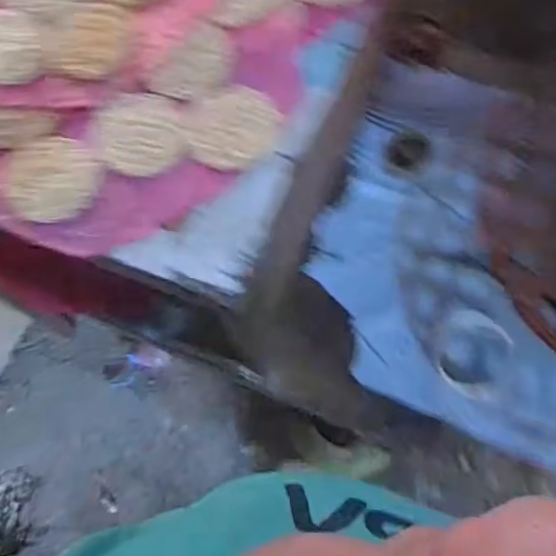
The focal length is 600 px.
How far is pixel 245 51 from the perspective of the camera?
0.55 m

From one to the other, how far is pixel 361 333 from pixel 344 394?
75mm

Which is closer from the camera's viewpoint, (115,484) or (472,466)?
(472,466)

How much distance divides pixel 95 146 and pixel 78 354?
1.04 meters

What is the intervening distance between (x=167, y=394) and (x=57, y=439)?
29.9 centimetres

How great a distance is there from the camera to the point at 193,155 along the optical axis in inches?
20.50

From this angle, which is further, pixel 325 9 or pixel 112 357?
pixel 112 357

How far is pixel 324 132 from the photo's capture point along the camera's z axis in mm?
682

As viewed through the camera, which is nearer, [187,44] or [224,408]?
[187,44]

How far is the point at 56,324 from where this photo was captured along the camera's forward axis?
57.37 inches

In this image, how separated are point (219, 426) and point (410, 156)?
2.795ft

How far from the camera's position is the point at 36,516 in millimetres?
1413

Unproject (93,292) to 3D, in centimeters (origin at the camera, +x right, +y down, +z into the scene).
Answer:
(-44.1, 3.4, 143.5)

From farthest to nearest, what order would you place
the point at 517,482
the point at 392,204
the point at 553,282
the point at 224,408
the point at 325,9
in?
the point at 224,408, the point at 392,204, the point at 517,482, the point at 325,9, the point at 553,282

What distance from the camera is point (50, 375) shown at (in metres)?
1.46

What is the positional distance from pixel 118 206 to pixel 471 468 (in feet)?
1.54

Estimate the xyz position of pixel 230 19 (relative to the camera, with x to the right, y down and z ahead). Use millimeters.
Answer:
(-44, -242, 562)

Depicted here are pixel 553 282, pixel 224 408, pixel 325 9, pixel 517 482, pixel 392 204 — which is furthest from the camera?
pixel 224 408

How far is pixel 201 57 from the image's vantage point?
1.802 ft

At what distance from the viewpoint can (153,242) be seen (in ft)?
1.66

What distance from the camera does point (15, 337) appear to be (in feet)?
4.79

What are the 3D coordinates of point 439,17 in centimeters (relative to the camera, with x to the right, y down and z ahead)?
(21.8, -35.2, 81.2)

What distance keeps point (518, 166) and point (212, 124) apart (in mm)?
275
